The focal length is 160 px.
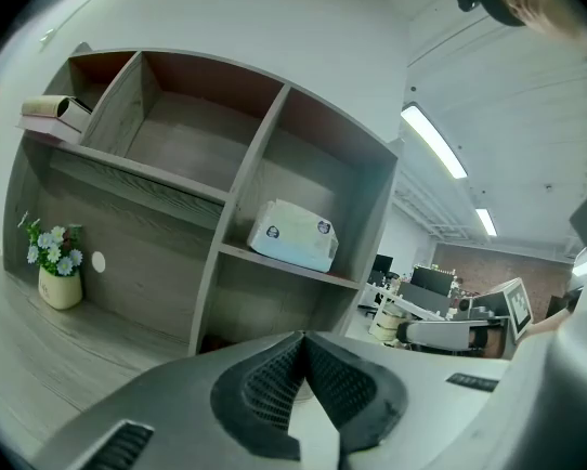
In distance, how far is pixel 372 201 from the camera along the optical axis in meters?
0.328

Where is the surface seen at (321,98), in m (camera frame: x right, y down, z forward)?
(0.043, -0.237, 0.235)

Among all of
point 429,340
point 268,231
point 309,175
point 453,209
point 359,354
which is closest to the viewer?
point 359,354

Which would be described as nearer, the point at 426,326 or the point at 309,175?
the point at 426,326

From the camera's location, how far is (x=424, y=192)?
270.5 centimetres

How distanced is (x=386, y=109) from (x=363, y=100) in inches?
3.91

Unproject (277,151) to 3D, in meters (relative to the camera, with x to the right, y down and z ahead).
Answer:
(-0.037, -0.191, 0.353)

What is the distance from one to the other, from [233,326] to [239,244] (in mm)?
223

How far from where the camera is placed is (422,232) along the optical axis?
3.909 meters

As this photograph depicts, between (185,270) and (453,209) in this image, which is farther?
(453,209)

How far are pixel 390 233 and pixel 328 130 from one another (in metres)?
4.046

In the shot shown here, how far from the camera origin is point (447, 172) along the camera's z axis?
6.166 ft

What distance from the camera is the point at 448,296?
1.405m

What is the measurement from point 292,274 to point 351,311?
0.161 metres

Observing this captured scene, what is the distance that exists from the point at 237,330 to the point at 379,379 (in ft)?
1.309

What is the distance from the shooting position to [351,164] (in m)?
0.387

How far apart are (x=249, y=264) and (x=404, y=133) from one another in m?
2.488

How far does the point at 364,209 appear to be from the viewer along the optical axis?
344mm

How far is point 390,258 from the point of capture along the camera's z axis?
2.596 m

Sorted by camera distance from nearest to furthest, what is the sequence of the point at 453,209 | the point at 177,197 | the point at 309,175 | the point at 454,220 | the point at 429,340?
the point at 429,340
the point at 177,197
the point at 309,175
the point at 453,209
the point at 454,220

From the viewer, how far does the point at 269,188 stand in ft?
1.168

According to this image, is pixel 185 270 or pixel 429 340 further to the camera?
pixel 185 270

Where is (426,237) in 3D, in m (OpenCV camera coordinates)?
(3.905, 0.025, 3.959)
